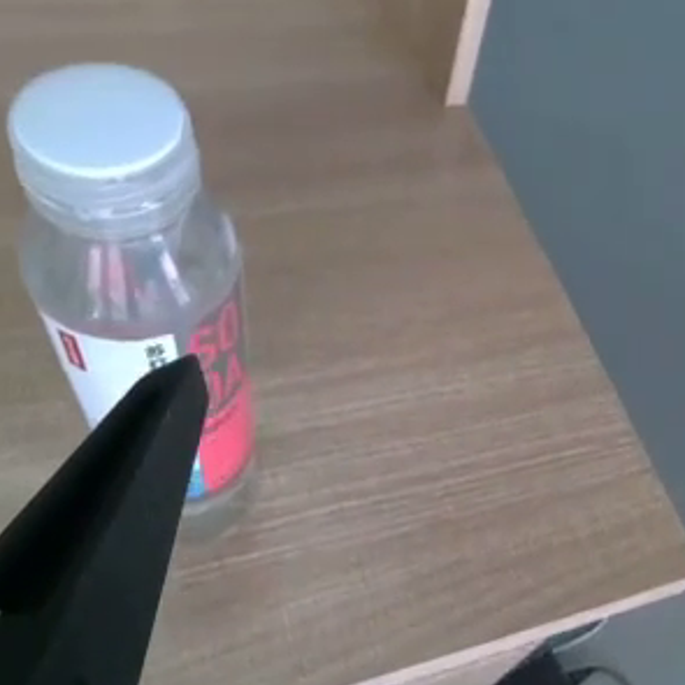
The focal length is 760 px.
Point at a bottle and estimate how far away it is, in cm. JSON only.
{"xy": [128, 251], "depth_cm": 17.9}
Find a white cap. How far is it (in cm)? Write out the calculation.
Location: (98, 114)
Endpoints: (14, 159), (187, 116)
Apparent span = √((187 − 14)² + (159 − 116)²) = 178 px
Physical span ≈ 3.8 cm
Distance = focal length × physical span ÷ apparent span = 760 × 3.8 ÷ 178 = 16.2 cm
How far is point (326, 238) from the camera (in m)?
0.43
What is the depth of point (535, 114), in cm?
170.6
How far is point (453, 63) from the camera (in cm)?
48.2
